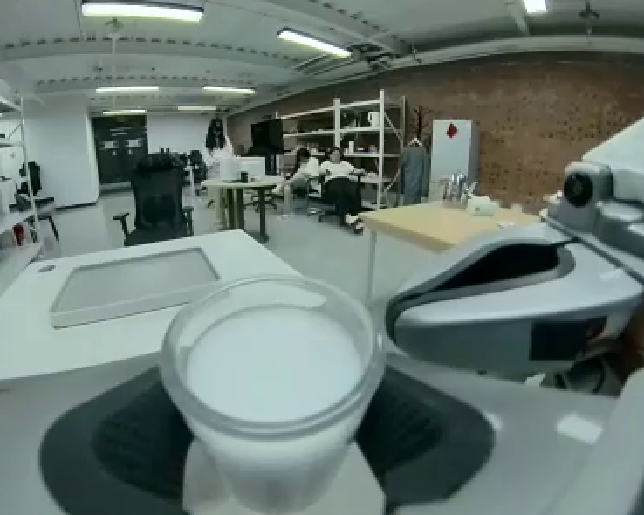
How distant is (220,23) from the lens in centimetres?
191.6

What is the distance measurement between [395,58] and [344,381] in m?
3.60

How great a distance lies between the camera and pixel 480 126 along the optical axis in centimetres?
246.4

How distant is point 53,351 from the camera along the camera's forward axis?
0.770 ft

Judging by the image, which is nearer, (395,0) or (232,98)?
(395,0)

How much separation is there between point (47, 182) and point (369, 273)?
5349mm

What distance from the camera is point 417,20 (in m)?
1.98

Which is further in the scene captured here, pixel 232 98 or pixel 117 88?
pixel 232 98

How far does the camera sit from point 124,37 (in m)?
1.73

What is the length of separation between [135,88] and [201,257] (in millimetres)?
3982

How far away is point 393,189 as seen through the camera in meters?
3.32

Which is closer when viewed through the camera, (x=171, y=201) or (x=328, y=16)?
(x=171, y=201)

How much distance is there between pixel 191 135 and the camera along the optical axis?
4117 millimetres

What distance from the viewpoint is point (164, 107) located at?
12.033ft

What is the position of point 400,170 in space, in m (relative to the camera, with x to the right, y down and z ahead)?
(0.986, -1.052, 3.121)

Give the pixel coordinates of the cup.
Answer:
(269, 384)

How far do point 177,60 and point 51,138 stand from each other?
2738 millimetres

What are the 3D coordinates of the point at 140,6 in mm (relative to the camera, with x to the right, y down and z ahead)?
(-1151, -1671, 1020)
